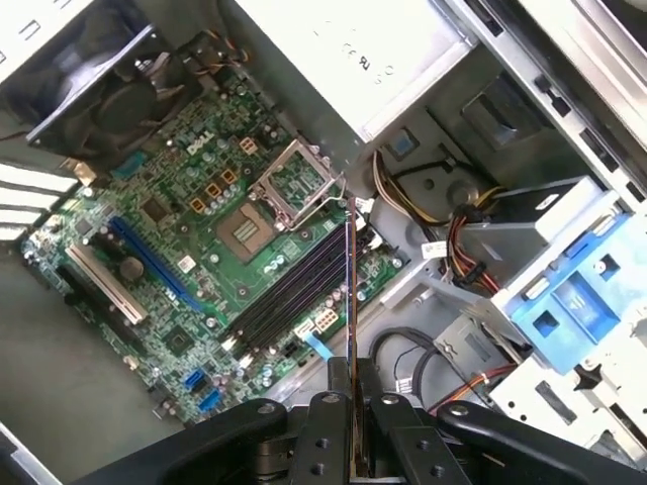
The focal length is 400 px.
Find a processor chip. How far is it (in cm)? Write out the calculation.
Position in the image: (246, 231)
Edges: (229, 214), (263, 248)
Span in pixels = sqrt((263 - 229)^2 + (248 - 214)^2) = 48 px
Physical span ≈ 4.2 cm
Distance from the camera = focal length * physical span / span in pixels = 400 * 4.2 / 48 = 35.0 cm
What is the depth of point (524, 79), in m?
0.202
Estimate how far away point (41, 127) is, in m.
0.206
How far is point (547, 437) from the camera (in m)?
0.093
